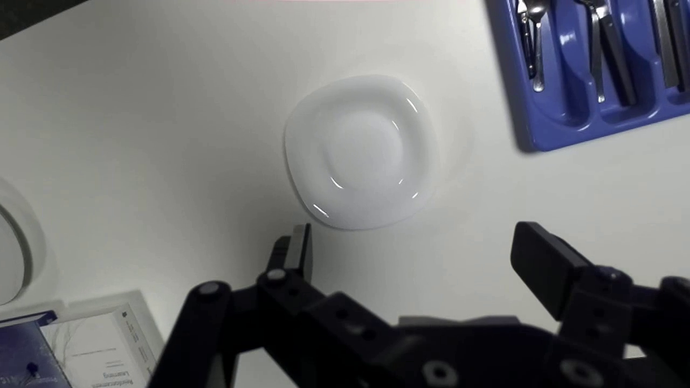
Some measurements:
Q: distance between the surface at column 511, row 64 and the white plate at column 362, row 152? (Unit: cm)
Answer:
23.1cm
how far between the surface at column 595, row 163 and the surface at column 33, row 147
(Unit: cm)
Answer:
90.9cm
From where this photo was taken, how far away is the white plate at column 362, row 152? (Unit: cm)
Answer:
55.3cm
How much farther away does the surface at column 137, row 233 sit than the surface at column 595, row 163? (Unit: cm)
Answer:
17.0cm
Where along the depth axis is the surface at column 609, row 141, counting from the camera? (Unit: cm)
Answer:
49.2cm
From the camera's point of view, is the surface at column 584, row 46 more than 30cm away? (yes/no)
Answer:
yes
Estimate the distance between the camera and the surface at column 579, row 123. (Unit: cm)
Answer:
46.1cm
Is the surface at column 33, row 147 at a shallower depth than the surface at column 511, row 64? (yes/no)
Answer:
no
